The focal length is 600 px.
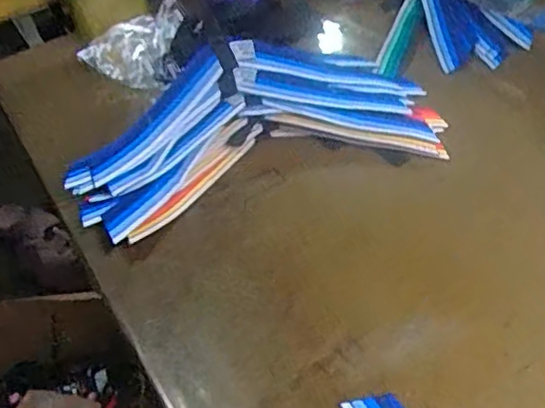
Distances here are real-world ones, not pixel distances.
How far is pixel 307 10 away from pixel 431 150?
1.138ft

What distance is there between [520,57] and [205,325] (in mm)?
473

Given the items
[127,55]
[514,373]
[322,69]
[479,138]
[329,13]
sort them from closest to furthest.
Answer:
[514,373] < [479,138] < [322,69] < [127,55] < [329,13]

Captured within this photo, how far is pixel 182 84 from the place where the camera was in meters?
0.629

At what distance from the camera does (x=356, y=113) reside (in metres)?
0.614

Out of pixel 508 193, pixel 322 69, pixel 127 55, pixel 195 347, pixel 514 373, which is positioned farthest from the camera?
pixel 127 55

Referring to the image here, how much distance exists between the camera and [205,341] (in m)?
0.473

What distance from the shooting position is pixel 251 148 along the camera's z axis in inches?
24.63

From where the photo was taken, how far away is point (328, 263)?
1.648 feet

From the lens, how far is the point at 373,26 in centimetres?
79.6

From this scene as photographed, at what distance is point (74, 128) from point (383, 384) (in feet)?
1.920

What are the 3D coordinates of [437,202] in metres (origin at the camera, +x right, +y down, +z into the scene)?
(0.147, -0.001, 0.532)

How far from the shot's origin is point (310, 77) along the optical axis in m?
0.642

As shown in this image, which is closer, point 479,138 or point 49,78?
point 479,138

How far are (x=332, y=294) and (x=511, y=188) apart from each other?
0.631 ft

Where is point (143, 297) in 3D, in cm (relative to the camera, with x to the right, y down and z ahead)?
(-10.6, 7.7, 50.2)

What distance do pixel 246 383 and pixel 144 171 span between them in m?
0.238

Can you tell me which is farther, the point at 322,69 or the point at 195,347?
the point at 322,69

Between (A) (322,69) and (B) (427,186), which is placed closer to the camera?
(B) (427,186)

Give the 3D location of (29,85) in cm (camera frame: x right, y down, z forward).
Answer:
(-31.6, -15.5, 79.3)

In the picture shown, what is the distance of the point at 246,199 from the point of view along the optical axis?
1.901ft

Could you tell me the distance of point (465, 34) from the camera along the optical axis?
69.5 centimetres

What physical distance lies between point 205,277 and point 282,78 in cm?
24.4
